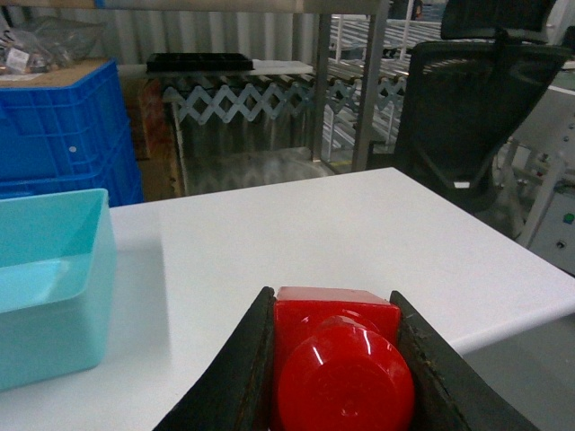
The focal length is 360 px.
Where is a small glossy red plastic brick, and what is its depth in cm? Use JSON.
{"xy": [342, 376], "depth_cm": 6.8}
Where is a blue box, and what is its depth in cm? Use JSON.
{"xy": [63, 312], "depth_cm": 32.3}
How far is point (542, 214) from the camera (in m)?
1.504
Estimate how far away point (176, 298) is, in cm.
47.1
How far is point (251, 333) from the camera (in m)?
0.079
